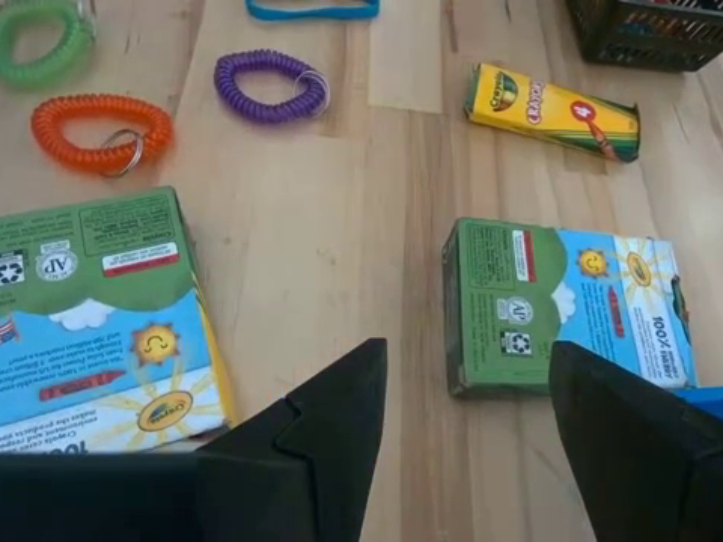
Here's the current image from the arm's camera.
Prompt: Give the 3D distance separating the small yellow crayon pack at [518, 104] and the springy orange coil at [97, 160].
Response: 21 centimetres

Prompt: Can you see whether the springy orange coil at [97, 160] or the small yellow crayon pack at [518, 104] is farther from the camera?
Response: The small yellow crayon pack

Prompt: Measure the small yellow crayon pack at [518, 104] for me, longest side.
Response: 10 centimetres

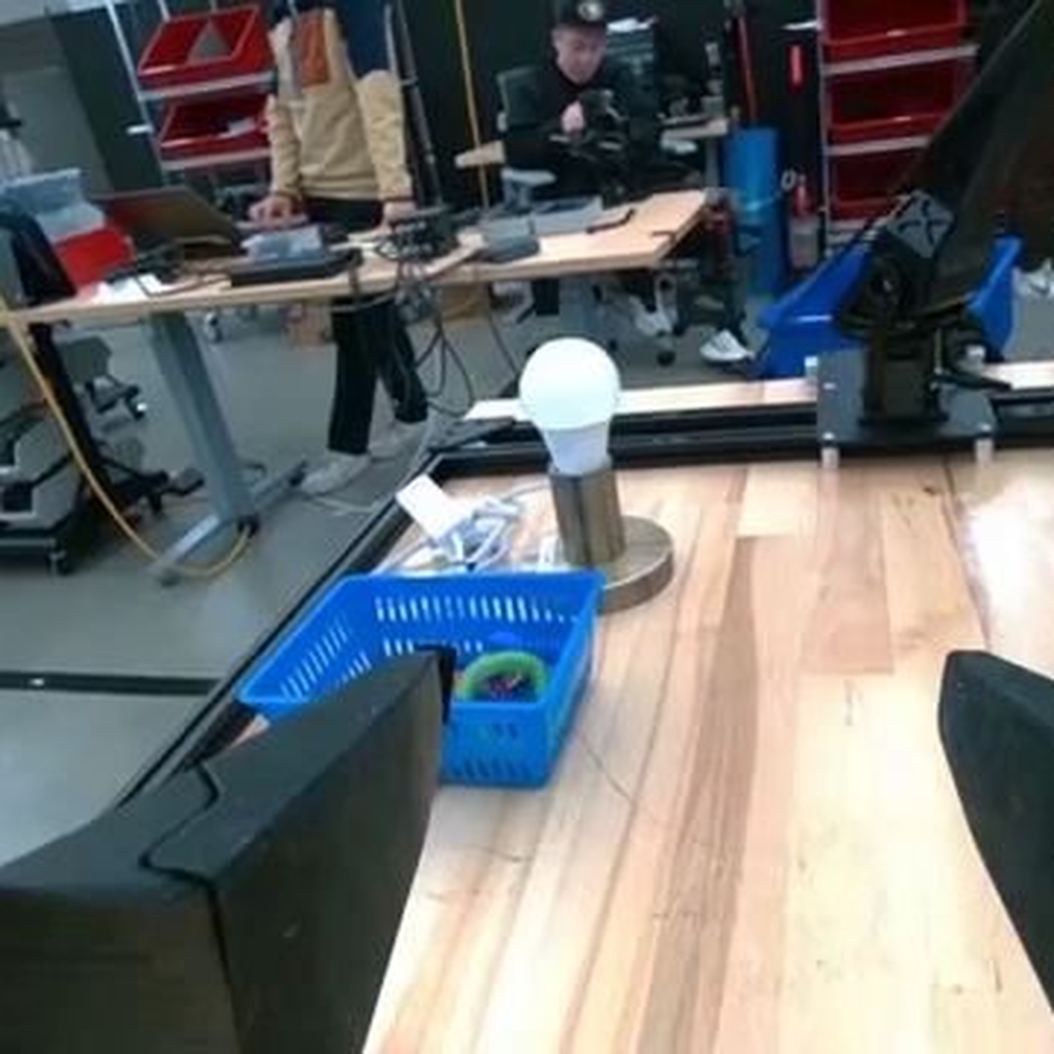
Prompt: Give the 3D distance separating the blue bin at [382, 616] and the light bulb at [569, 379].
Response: 17 centimetres

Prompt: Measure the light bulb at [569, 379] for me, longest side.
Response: 8 centimetres

